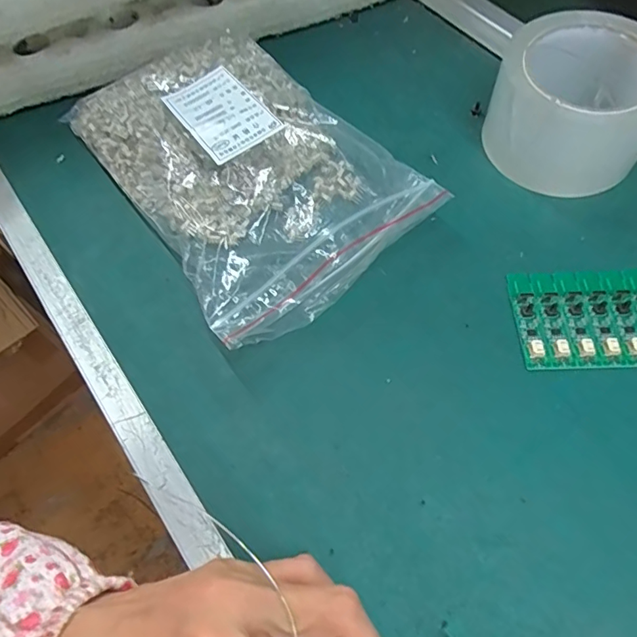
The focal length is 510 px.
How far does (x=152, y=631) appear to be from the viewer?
7.16 inches

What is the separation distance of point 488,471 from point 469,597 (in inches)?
2.32

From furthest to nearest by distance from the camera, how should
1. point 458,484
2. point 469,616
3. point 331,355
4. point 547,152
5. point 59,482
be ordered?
1. point 59,482
2. point 547,152
3. point 331,355
4. point 458,484
5. point 469,616

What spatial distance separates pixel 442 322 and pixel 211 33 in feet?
0.958

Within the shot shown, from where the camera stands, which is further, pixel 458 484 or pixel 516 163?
pixel 516 163

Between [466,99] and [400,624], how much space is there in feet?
1.157

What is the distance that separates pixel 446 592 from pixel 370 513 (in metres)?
0.048

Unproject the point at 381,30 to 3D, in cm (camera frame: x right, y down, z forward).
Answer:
(5.5, -25.0, 44.2)

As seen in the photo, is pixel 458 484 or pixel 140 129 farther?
pixel 140 129

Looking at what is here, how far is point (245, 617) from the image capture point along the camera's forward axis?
0.597 feet

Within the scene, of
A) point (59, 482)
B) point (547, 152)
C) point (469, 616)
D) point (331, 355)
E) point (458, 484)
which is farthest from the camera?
point (59, 482)

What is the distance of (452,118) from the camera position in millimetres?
381

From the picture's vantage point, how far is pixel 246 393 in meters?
0.284

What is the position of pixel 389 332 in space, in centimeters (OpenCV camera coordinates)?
(4.1, 0.8, 29.5)

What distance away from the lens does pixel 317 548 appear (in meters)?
0.244

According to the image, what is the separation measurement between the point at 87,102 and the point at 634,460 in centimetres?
41.2

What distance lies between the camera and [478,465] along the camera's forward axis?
0.853ft

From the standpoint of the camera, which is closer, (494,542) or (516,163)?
(494,542)

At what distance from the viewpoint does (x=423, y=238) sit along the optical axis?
328mm

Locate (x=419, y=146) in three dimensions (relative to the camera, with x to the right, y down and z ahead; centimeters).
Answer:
(7.2, -12.3, 36.5)

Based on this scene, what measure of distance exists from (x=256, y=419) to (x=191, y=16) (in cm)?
33.3

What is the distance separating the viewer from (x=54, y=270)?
320mm

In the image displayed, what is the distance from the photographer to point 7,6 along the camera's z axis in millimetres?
352
